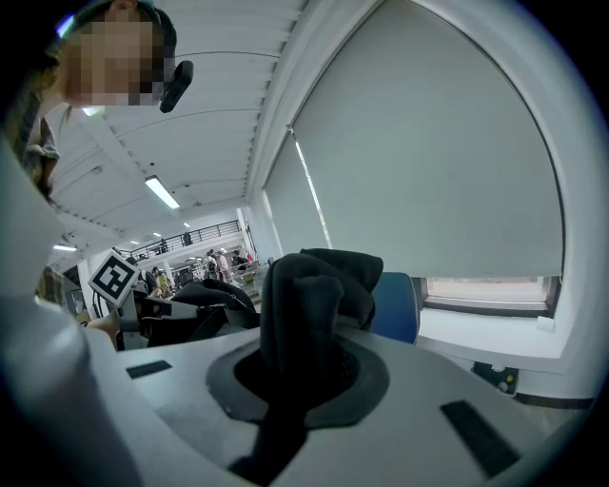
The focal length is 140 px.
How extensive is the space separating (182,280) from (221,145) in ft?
13.748

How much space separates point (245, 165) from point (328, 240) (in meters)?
2.308

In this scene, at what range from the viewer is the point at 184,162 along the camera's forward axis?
1.661 m

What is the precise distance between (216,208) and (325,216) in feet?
10.737

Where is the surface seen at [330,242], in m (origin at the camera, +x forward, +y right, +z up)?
(1.536, 0.281, 0.051)

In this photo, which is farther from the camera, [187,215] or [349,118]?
[187,215]

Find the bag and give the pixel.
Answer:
[308, 310]

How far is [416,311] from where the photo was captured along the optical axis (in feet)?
1.626

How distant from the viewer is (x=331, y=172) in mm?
1224

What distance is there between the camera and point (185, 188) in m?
2.274

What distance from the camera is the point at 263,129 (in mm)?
1588

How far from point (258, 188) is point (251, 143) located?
3.773 feet

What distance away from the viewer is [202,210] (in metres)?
3.224

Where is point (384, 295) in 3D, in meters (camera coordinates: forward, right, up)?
(0.659, 0.410, -0.249)

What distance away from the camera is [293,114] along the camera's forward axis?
1332 mm

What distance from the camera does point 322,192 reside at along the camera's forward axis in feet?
4.677

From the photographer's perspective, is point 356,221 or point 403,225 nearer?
point 403,225

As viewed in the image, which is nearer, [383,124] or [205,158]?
[383,124]
